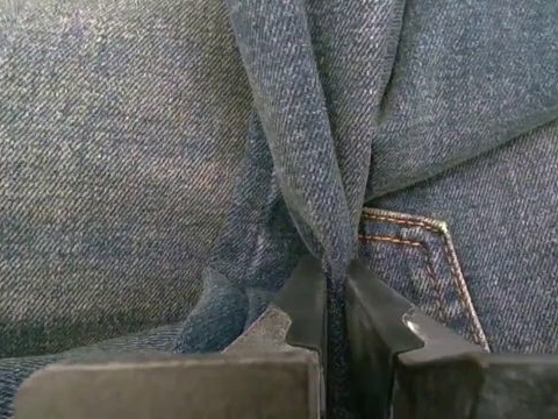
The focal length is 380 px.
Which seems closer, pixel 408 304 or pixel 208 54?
pixel 408 304

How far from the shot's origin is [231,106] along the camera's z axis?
0.346 feet

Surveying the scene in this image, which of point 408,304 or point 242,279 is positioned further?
point 242,279

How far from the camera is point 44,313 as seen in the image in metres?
0.095

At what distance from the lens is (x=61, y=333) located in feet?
0.318

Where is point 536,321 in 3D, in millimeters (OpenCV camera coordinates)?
(68, 30, 95)

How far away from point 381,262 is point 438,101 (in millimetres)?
46

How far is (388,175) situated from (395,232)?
0.63 inches

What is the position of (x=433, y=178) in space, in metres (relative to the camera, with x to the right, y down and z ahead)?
(0.044, -0.009, 0.105)

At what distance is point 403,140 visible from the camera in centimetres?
9.9

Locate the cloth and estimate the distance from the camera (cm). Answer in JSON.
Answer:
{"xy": [336, 285], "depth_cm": 9.0}

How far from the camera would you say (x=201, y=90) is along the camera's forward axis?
10.3 centimetres

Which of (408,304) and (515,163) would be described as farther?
(515,163)

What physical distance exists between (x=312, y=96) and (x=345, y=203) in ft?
0.091

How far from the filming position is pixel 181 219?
0.101 metres

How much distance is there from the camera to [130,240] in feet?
0.324

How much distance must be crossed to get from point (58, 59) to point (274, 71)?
5.4 centimetres

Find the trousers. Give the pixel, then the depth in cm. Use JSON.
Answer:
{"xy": [322, 221], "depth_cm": 9.2}

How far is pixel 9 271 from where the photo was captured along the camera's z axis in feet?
0.303
